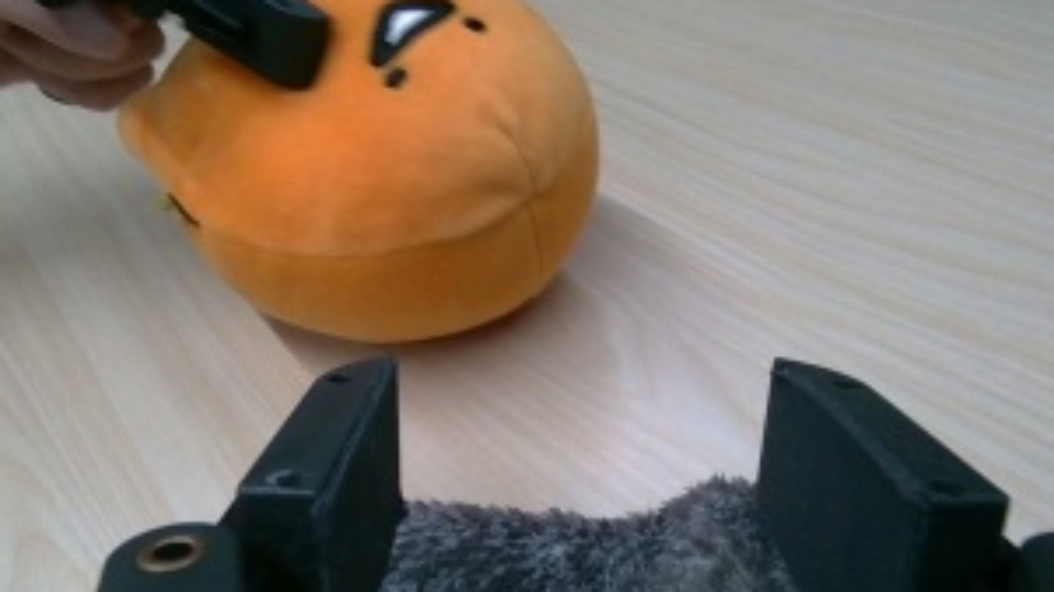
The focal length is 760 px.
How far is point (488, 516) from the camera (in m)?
0.162
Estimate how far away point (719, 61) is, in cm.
38.8
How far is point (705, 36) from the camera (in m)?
0.412
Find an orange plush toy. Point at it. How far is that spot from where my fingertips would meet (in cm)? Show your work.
Where the fingertips would meet: at (567, 401), depth ≈ 11.2 cm
Orange plush toy: at (379, 190), depth ≈ 19.4 cm
Ahead = object depth - fingertip depth = 19.4 - 11.2 = 8.2 cm
Right of the fingertips ≈ -4.1 cm
Down from the fingertips ≈ -4.9 cm
Total distance = √(ahead² + right² + down²) = √(8.2² + (-4.1)² + (-4.9)²) = 10.4 cm
